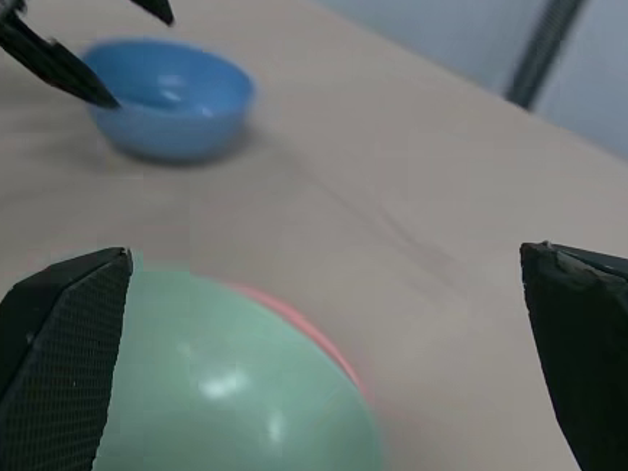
Please tell me the depth of the point at (418, 315) as seen from the camera. (in inches) Answer: approximately 13.7 inches
Pick the farther one: the point at (164, 85) or the point at (7, 367). Answer: the point at (164, 85)
What's the depth to the point at (358, 211)? (in inches) Answer: approximately 16.7 inches
What distance is the point at (204, 101) from the camera at? (in inches) Answer: approximately 17.8 inches
What depth would a depth sensor at the camera report for the point at (348, 202)? (in inches) Answer: approximately 16.9 inches
